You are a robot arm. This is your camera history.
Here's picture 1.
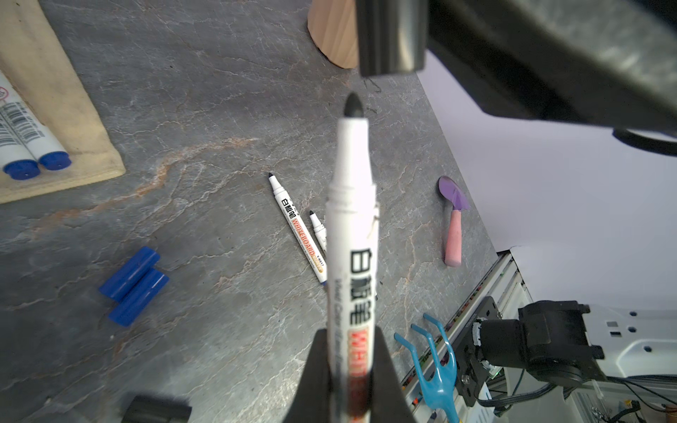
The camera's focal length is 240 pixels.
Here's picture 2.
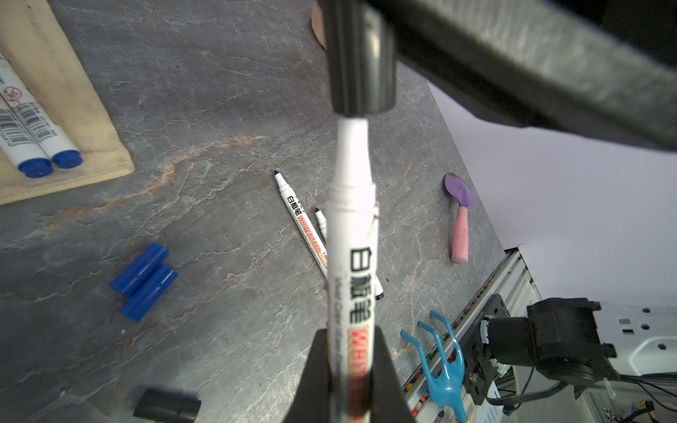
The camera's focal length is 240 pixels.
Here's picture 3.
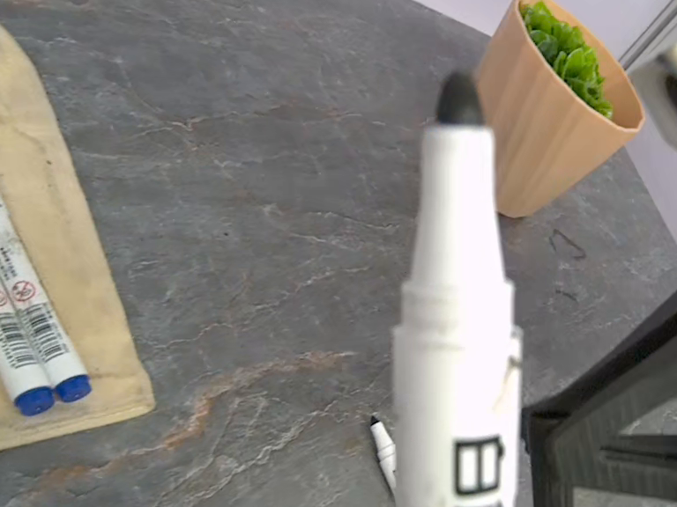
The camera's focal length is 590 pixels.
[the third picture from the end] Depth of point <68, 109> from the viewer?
17.0 centimeters.
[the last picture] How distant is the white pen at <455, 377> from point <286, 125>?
40.8 centimeters.
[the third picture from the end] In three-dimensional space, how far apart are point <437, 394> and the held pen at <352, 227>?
31.6 centimeters.
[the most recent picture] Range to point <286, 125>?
45.0 centimeters.
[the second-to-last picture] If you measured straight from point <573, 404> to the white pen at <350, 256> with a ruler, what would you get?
75.0 centimeters.
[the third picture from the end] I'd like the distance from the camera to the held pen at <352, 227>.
5.4 centimeters.
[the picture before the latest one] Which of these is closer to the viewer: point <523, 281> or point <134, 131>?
Point <134, 131>.
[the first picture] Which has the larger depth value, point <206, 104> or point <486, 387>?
Point <486, 387>.
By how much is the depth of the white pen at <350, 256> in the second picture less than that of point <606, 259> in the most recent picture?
51.3 centimeters.
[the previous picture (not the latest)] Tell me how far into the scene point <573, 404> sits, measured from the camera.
49.5 centimeters.
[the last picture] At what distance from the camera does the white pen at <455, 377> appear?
5.5 centimeters.
